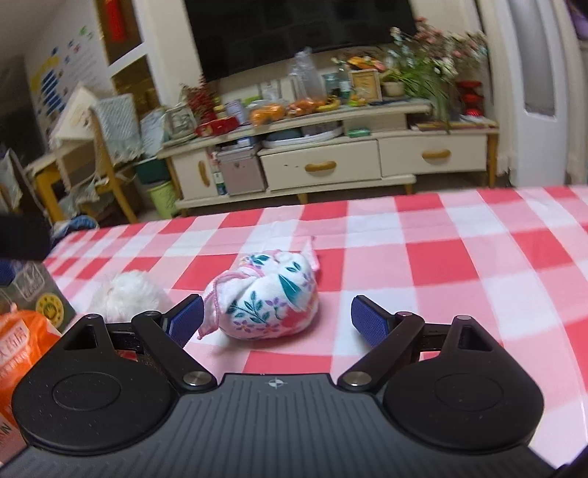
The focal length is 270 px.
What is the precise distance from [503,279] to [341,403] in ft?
0.64

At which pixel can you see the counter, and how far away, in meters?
(459,265), 0.187 meters

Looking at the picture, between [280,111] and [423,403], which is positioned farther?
[280,111]

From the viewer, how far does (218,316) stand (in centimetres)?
14.0

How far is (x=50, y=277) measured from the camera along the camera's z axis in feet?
0.60

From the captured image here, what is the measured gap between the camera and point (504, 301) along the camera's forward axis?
0.14 meters

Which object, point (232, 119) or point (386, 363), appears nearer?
point (386, 363)

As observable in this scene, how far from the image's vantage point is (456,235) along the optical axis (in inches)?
8.62

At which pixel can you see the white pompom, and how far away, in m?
[129, 294], 0.152 m

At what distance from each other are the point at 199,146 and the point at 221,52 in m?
0.53

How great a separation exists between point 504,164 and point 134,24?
219.5 cm

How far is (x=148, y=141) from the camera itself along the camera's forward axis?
1504mm

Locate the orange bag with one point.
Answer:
[22, 342]

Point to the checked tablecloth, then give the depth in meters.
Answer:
(441,265), 0.195 meters

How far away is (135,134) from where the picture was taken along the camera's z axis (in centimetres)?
144.6

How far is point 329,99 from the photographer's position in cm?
107.0

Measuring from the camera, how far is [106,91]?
55.15 inches

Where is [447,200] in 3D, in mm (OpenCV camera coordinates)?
(195, -37, 271)

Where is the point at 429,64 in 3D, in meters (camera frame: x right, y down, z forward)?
(0.659, -0.730, 0.893)

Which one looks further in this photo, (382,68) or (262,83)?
(262,83)

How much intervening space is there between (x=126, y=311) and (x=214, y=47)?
1464mm
